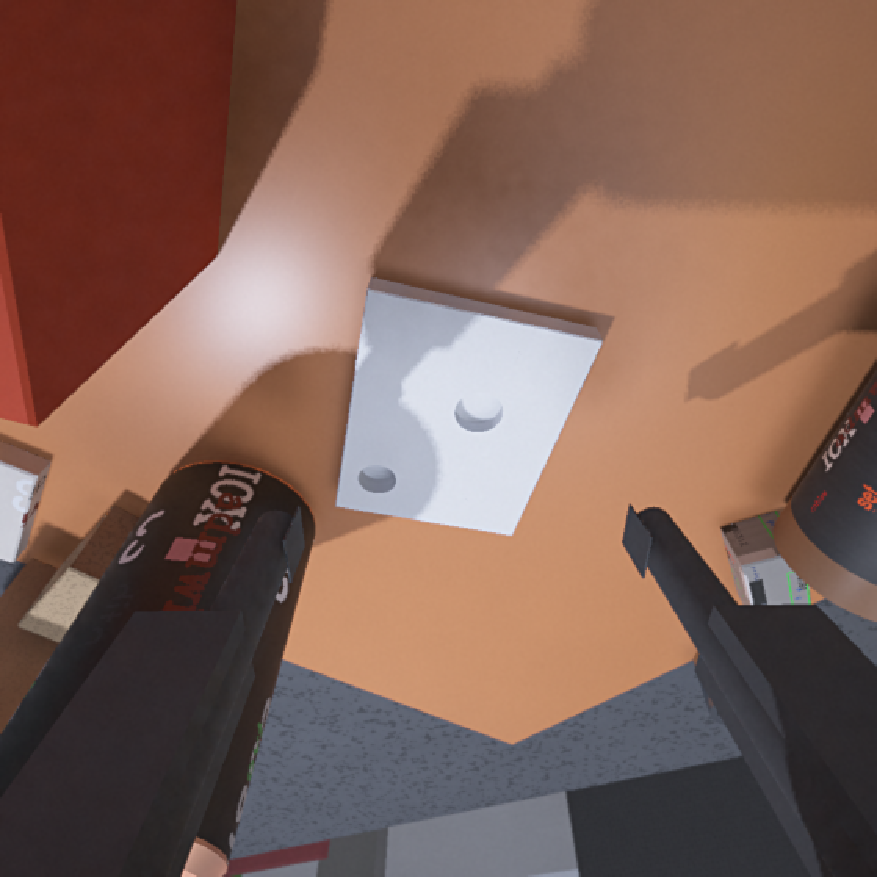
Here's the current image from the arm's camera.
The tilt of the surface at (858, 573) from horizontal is 46 degrees.
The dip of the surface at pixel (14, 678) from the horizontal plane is 90 degrees.
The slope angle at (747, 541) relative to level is 90 degrees.
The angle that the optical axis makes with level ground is 52 degrees.
